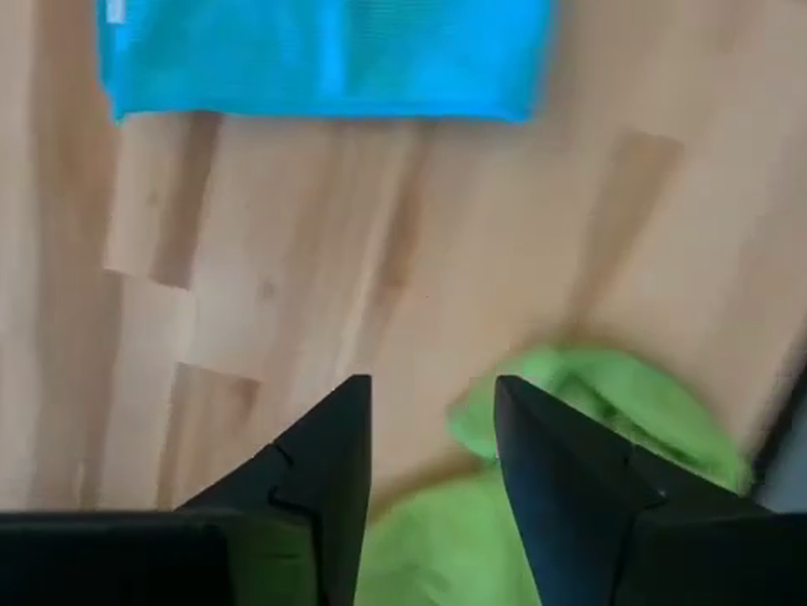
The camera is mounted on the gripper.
tip-to-blue towel at 259,58 offset:
Left 6.9 centimeters / up 7.7 centimeters / forward 16.5 centimeters
